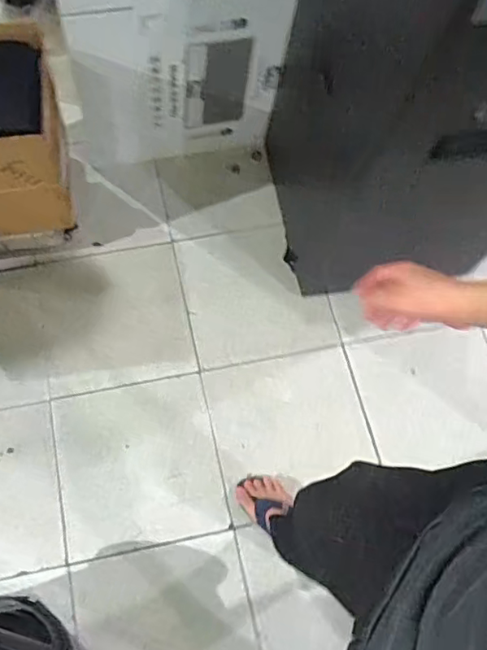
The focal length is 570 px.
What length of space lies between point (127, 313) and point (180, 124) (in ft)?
1.856

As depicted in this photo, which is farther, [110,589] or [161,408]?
[161,408]

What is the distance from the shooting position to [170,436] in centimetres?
147.7

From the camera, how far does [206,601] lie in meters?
1.361

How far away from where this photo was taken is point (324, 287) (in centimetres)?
169.5

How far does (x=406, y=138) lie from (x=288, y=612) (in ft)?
3.641

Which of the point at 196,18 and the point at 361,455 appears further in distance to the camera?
the point at 361,455

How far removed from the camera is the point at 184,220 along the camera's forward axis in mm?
1690

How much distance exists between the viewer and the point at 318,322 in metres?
1.638

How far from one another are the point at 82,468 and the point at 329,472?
63.8 centimetres

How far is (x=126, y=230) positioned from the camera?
1.641 m

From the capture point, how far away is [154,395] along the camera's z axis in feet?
4.952

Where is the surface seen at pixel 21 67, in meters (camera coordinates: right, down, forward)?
(-0.489, -0.569, 1.197)

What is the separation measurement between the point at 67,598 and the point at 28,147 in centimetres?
102.3

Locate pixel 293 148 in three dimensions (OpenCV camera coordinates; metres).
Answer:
(0.150, -0.536, 1.729)

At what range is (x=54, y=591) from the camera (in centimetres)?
130.4

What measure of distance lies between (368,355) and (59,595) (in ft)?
3.282

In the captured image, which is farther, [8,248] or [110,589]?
[8,248]

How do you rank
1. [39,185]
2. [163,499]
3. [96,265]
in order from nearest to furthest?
[39,185]
[163,499]
[96,265]

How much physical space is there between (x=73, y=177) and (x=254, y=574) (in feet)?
3.866

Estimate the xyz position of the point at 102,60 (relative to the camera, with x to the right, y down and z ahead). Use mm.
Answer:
(-350, -657, 1367)

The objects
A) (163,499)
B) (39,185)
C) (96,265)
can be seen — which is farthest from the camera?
(96,265)

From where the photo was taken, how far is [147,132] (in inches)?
63.63
